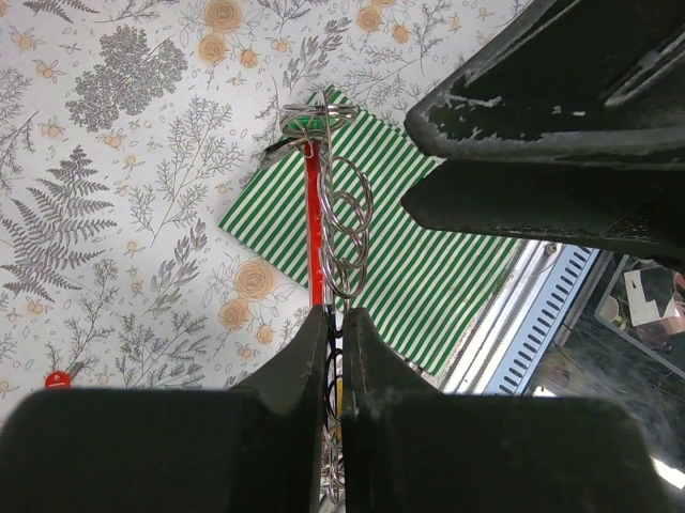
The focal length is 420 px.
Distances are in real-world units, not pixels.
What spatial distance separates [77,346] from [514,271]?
465 millimetres

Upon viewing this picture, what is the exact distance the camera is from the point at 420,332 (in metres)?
0.444

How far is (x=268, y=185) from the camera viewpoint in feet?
1.399

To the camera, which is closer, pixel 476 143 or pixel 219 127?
pixel 476 143

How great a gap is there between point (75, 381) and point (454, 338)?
386mm

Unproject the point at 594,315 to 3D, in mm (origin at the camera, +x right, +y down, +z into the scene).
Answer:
(290, 63, 480)

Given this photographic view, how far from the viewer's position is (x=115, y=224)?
1.368 ft

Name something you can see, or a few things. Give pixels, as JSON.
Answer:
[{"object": "keyring", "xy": [316, 235]}]

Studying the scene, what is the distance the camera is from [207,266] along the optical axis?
426 mm

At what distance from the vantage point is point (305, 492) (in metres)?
0.068

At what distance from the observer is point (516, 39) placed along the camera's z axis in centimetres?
8.1

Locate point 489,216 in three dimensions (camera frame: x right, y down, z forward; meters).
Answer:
(0.040, -0.013, 0.116)

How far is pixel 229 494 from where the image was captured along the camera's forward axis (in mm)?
30

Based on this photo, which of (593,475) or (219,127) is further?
(219,127)

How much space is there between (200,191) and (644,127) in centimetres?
41.3

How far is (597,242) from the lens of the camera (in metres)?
0.113

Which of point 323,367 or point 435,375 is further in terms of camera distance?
point 435,375

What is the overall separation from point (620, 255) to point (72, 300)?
604mm
